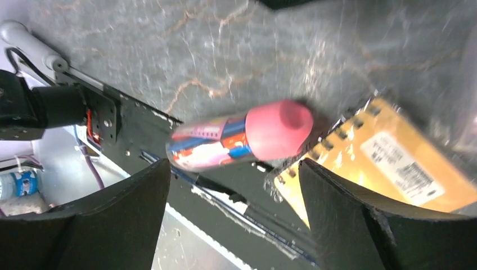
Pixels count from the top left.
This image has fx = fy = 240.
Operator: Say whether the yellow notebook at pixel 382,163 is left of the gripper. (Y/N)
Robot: N
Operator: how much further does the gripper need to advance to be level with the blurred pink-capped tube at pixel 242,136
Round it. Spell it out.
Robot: three centimetres
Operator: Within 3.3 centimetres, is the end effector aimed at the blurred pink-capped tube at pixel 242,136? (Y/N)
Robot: Y
